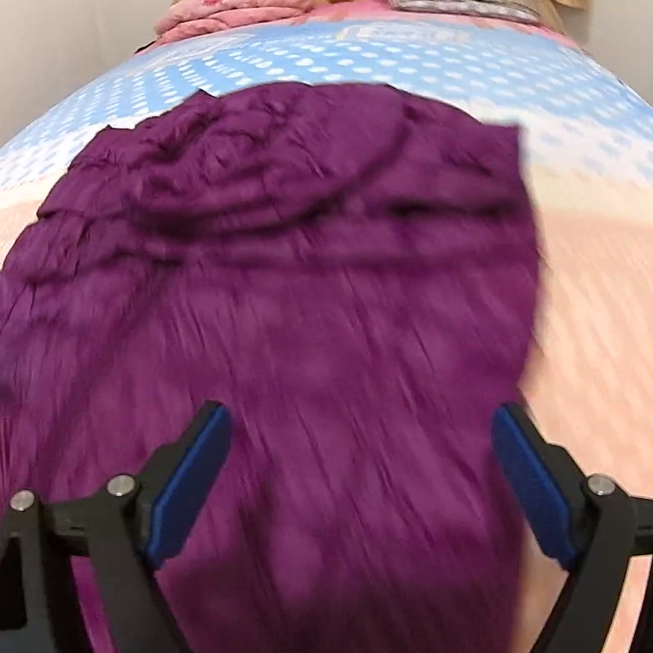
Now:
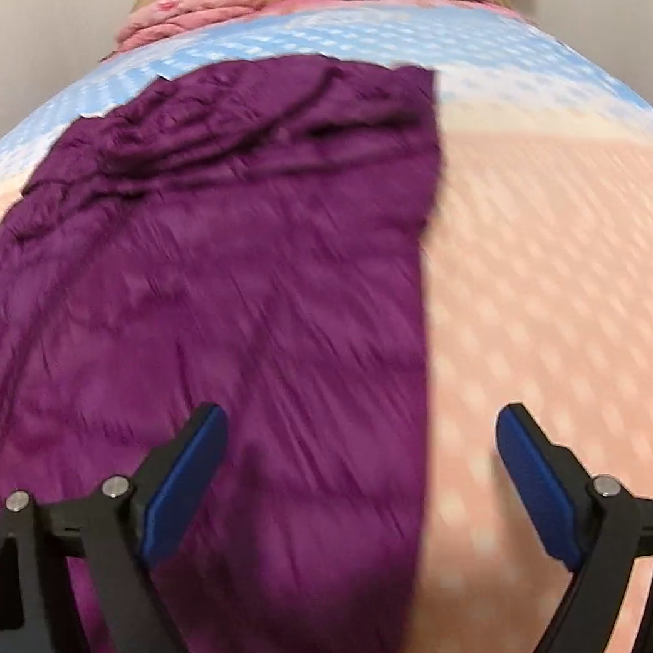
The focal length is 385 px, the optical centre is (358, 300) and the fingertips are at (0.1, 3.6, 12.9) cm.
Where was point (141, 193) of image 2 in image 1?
[178, 261]
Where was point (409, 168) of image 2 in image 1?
[512, 279]
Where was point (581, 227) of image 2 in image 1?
out of view
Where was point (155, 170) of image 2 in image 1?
[196, 232]
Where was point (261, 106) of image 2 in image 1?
[328, 157]
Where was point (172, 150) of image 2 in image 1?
[217, 211]
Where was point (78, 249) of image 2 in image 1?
[99, 325]
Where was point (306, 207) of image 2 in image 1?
[391, 323]
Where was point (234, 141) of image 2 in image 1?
[296, 209]
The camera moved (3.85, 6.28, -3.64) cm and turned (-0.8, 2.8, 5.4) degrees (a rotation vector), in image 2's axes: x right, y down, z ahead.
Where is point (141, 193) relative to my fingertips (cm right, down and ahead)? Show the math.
In image 1: (178, 261)
Lens distortion: too large to triangulate
Depth by eye ≈ 24.3 cm
Right of the camera ≈ -16.0 cm
Down from the camera ≈ -7.9 cm
From the fingertips = (right, down, depth) - fingertips = (-16.0, -7.9, 24.3) - (0.1, 3.6, 12.9) = (-16.1, -11.5, 11.4) cm
Is that point where the fingertips would close? no
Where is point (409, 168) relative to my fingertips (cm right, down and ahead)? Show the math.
In image 1: (512, 279)
Lens distortion: small
With the camera's turn undone = (512, 279) rotated by (0.8, -2.8, -5.4) degrees = (488, 261)
Parallax in y = 261 - 168 = 93 px
Pixels from centre = 261 - 300 = -39 px
Depth = (focal length · move down - pixels from centre · move ahead) / parallax = (385 · 6.28 - (-39) · (-3.64)) / 93 = (2417.8 - 141.96) / 93 = 2275.84 / 93 = 24.5 cm
Right of the camera ≈ 3.4 cm
Down from the camera ≈ -8.8 cm
From the fingertips = (right, down, depth) - fingertips = (3.4, -8.8, 24.5) - (0.1, 3.6, 12.9) = (3.3, -12.4, 11.6) cm
Is that point where the fingertips would close? no
